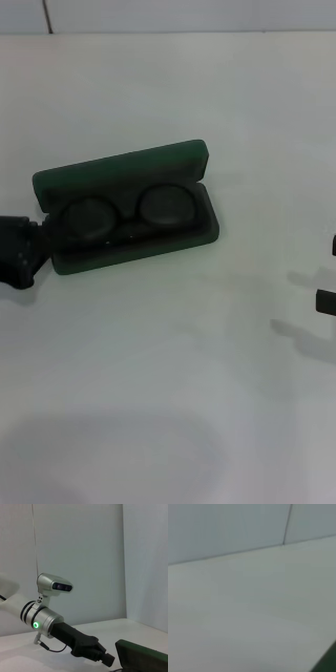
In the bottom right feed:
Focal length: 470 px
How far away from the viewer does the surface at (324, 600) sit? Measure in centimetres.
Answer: Approximately 47.7 centimetres.
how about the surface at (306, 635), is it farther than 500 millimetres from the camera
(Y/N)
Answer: N
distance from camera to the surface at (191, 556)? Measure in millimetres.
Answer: Approximately 498 millimetres.
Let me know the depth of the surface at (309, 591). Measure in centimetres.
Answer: Looks like 49.1 centimetres.
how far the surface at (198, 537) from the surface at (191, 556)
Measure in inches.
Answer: Close to 0.9 inches.
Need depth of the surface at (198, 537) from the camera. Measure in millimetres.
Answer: 492 millimetres or so.
